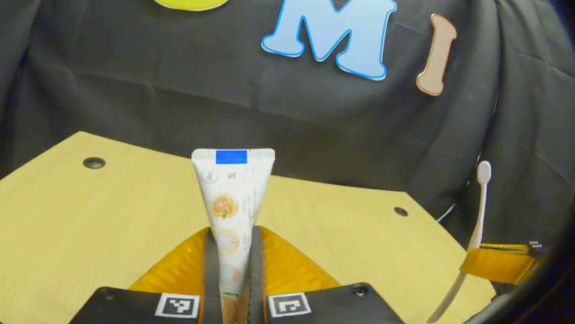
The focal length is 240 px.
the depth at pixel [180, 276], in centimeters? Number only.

8.4

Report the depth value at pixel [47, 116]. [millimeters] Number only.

482

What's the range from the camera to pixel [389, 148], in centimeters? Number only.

75.0

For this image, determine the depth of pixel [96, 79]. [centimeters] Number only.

48.4

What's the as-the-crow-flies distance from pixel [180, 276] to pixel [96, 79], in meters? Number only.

0.720

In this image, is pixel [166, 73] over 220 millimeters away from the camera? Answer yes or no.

Yes.

